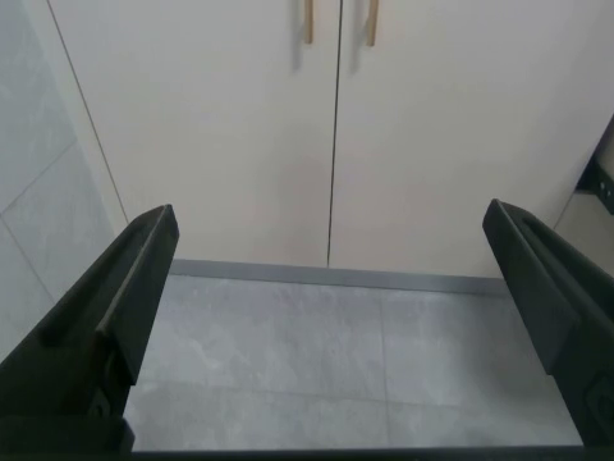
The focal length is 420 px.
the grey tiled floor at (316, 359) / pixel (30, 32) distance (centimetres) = 74.0
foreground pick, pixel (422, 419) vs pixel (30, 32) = pixel (30, 32)
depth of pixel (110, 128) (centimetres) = 69.6
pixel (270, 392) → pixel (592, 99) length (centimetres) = 73.0
